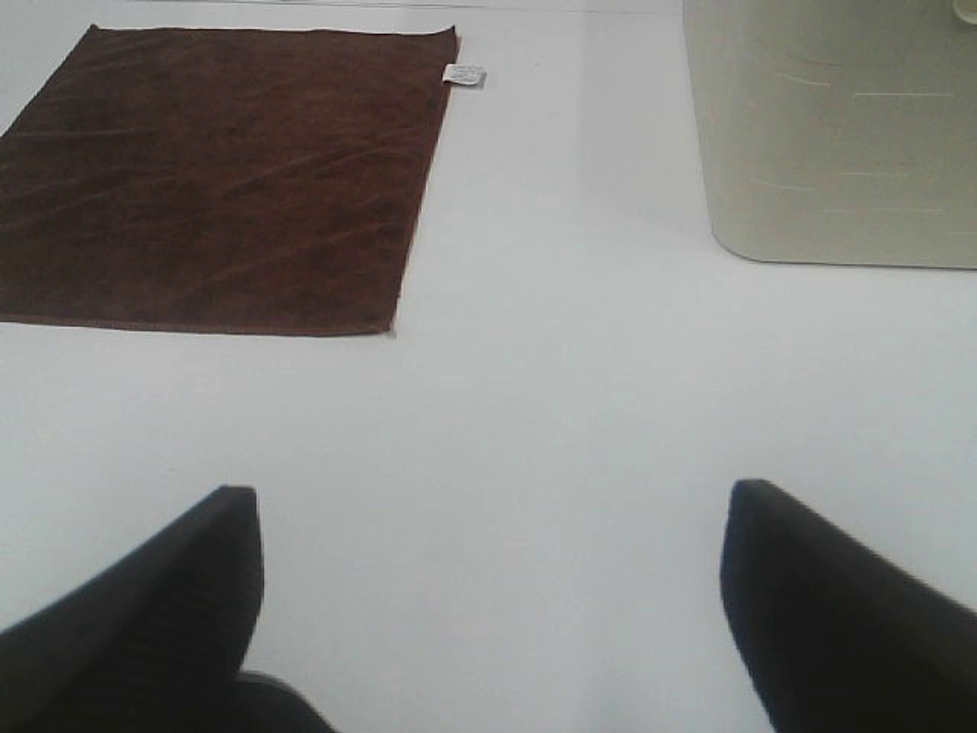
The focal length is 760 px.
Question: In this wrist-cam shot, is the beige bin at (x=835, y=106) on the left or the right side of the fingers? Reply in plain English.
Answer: Looks like right.

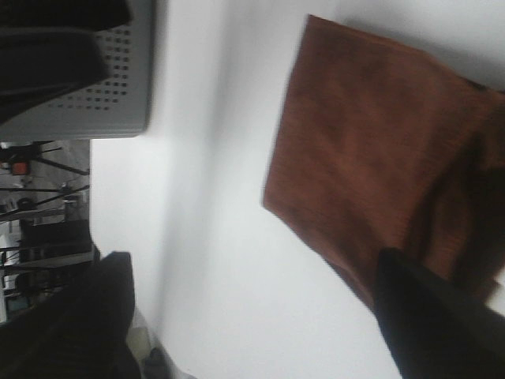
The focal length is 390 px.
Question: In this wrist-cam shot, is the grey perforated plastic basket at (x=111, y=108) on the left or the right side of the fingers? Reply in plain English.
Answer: Looks like left.

